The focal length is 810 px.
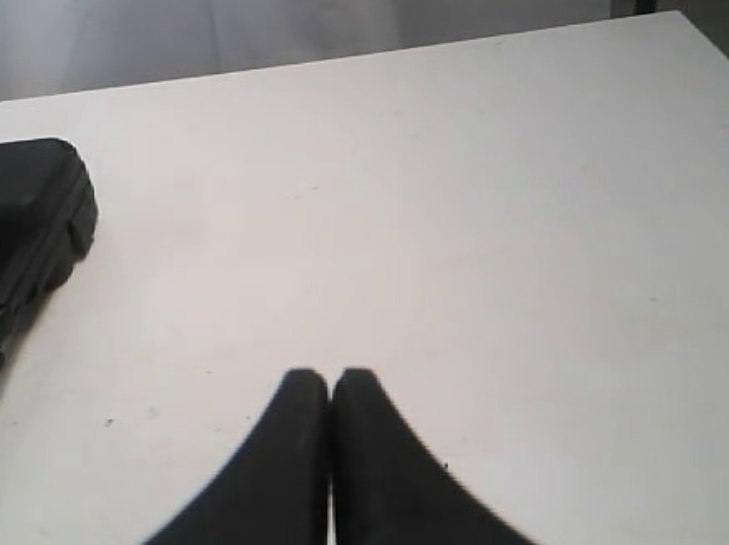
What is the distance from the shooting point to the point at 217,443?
35.1 cm

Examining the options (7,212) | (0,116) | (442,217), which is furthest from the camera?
(0,116)

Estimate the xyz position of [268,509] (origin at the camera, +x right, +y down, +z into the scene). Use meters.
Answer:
(-0.009, 0.023, 0.078)

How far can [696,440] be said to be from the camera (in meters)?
0.331

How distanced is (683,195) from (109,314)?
1.050ft

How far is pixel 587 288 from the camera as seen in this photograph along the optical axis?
1.342ft

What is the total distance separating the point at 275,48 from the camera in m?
0.779

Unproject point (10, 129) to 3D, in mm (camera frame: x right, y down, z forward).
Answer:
(-277, -112, 623)

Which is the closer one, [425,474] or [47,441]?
[425,474]

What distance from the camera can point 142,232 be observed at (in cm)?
49.0

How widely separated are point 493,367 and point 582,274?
80 millimetres

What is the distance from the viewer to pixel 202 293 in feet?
1.429

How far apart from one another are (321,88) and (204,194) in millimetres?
157

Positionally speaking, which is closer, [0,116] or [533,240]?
[533,240]

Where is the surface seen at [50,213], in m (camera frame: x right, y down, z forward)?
(-0.171, -0.032, 0.435)

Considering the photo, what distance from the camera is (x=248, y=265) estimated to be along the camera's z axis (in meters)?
0.452

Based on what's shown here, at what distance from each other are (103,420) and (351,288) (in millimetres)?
140

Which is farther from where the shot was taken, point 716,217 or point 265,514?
point 716,217

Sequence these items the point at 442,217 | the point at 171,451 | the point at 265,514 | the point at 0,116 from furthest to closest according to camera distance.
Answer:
the point at 0,116, the point at 442,217, the point at 171,451, the point at 265,514

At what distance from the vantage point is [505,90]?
58.9 centimetres

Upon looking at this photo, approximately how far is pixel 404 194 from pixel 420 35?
35.1 centimetres

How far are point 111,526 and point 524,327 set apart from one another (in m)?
0.202

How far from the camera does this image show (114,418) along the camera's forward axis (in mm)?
367
